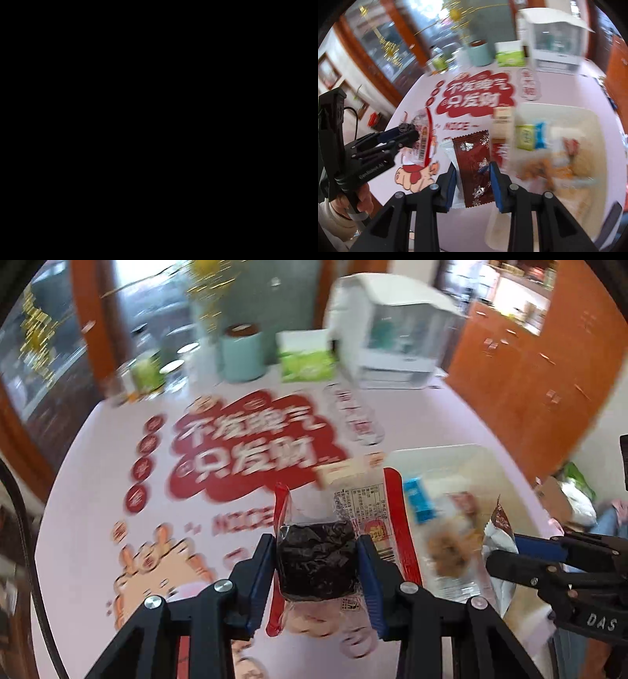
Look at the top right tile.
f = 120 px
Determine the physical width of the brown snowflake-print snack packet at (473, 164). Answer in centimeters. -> 2.9cm wide.
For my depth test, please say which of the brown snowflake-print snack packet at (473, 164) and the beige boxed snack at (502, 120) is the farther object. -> I'd go with the beige boxed snack.
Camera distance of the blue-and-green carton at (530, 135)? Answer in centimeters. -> The depth is 28.1cm.
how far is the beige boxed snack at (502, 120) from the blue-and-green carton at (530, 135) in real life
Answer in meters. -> Straight line: 0.095m.
